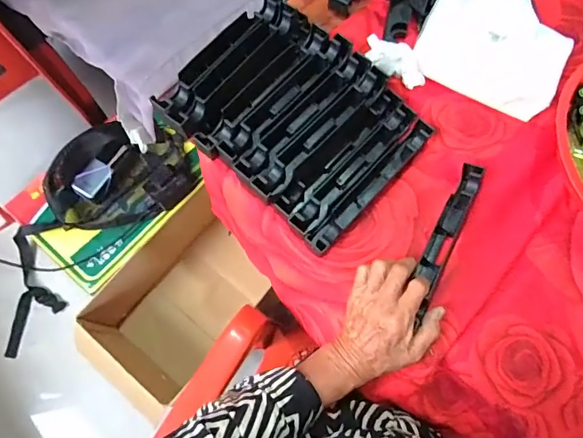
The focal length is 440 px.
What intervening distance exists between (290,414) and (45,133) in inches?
38.52

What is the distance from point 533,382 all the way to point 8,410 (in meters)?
1.03

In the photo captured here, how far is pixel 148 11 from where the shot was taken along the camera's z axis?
0.56 m

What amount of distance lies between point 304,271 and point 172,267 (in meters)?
0.56

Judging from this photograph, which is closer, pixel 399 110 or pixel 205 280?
pixel 399 110

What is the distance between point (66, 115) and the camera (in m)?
1.09

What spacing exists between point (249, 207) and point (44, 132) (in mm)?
821

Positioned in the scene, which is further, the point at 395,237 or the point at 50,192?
the point at 50,192

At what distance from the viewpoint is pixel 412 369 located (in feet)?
1.50

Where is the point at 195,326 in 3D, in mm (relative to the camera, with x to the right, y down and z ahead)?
(-208, 233, 967)

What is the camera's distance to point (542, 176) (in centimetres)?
50.0

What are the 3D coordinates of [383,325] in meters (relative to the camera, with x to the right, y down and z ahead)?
(0.087, 0.100, 0.410)

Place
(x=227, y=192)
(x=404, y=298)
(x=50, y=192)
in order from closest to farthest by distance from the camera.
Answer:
(x=404, y=298)
(x=227, y=192)
(x=50, y=192)

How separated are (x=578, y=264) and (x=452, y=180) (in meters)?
0.16

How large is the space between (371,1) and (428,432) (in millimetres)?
536

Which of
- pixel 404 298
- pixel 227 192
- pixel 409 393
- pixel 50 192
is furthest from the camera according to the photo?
pixel 50 192

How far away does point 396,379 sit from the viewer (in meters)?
0.46

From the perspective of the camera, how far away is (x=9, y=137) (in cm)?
102.2

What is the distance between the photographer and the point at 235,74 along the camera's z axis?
0.48 metres

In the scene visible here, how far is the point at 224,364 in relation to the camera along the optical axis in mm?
475

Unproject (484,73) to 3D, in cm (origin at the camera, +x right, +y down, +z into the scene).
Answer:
(22.6, -17.1, 50.2)

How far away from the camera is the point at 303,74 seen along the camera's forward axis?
49.2 centimetres

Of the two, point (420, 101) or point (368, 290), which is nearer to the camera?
point (368, 290)
